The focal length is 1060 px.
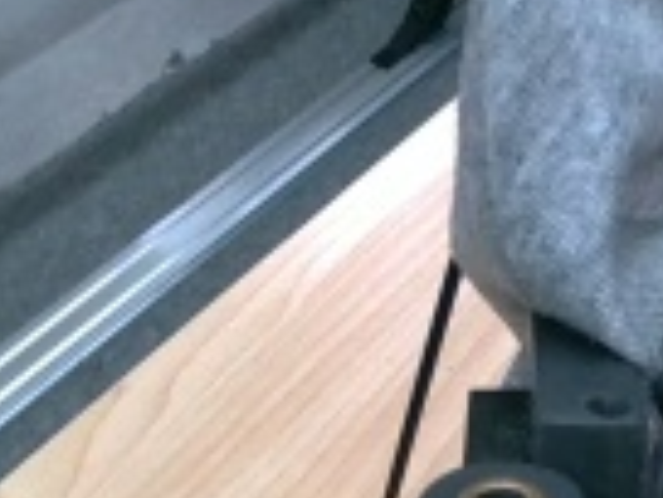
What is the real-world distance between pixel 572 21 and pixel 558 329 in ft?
0.096

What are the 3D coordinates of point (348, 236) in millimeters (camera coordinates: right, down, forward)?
(9, -5, 451)

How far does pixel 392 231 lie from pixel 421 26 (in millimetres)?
1047

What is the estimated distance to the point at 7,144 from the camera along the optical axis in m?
1.473

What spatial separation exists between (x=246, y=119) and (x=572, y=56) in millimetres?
1344

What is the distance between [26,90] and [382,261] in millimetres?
1202

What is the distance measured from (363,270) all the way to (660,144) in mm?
330

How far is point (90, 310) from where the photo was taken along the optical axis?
1.252 m

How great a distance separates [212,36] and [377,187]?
1139 millimetres

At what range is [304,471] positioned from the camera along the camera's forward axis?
37.9cm

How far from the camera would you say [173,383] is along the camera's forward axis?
41.7cm

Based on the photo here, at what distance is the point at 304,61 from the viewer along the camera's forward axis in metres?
1.487

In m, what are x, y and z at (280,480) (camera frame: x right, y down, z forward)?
(-0.017, 0.082, 0.380)

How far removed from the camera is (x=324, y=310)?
42.7 centimetres

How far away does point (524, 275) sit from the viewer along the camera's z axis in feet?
0.319

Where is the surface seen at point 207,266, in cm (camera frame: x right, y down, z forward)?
(-13.7, 2.0, 127.2)

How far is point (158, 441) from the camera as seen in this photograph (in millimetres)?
401

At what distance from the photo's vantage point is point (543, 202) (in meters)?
0.094
